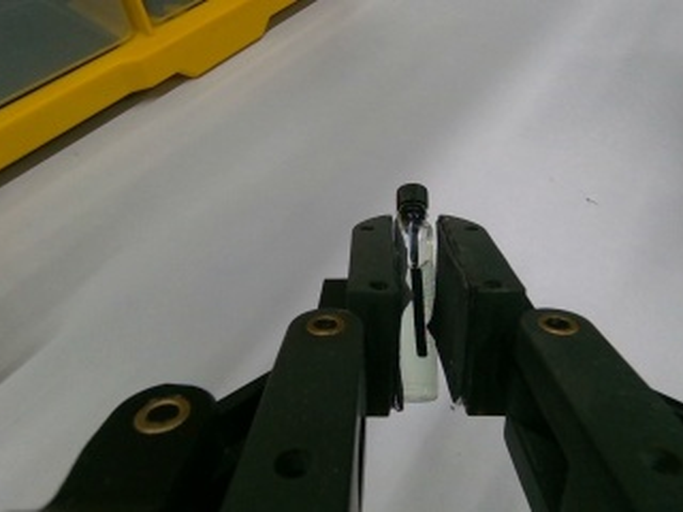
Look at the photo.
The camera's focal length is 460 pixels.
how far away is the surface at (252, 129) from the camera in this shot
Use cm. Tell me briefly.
The surface at (252, 129) is at a depth of 22.2 centimetres.
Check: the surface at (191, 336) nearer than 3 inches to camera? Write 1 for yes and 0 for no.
0
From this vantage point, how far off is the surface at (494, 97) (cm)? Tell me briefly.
The surface at (494, 97) sits 23.0 centimetres from the camera.
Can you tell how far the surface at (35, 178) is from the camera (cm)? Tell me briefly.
From the lens, the surface at (35, 178) is about 20.9 centimetres away.
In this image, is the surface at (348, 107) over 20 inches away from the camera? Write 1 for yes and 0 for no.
0
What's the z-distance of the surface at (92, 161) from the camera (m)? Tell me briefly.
The surface at (92, 161) is at a depth of 0.214 metres.
